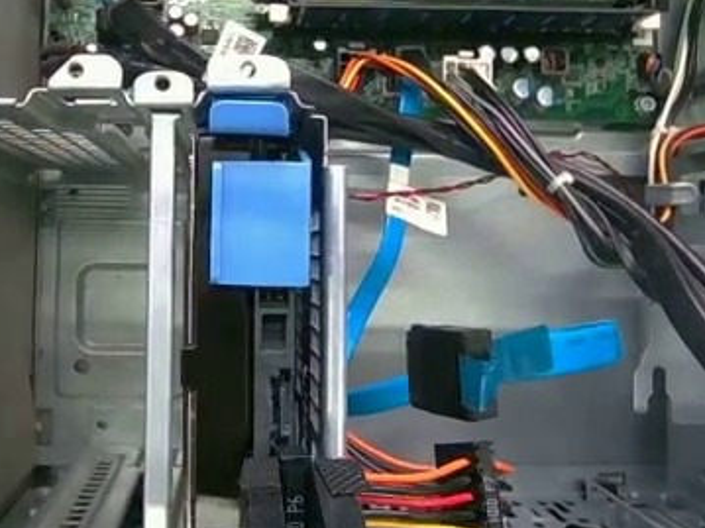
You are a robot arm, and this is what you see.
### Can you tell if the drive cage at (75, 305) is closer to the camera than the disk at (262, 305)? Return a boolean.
False

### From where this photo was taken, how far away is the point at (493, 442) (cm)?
The point at (493, 442) sits about 33.6 centimeters away.

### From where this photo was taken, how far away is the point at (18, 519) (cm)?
That's 24.8 centimeters.

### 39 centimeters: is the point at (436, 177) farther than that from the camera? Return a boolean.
False

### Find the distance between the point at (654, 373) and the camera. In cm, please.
Looks like 28.6 centimeters.

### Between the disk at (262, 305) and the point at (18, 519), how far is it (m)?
About 0.142 meters apart.

